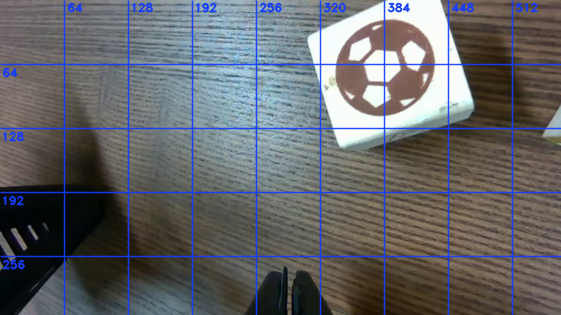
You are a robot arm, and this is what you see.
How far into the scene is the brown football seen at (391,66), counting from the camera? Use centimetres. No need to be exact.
8 cm
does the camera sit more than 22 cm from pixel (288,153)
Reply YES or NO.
NO
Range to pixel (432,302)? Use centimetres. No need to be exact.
10 cm
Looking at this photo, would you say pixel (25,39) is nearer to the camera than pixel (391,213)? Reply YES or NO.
NO
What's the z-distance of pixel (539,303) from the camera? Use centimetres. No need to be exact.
9 cm
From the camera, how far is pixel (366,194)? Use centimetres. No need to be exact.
11 cm
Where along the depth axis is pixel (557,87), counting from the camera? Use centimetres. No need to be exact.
9 cm
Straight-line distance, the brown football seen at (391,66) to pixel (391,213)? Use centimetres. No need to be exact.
5 cm
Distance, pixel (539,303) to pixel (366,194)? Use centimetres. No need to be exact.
5 cm
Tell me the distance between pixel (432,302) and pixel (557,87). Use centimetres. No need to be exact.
7 cm
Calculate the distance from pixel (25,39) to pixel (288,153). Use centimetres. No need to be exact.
15 cm
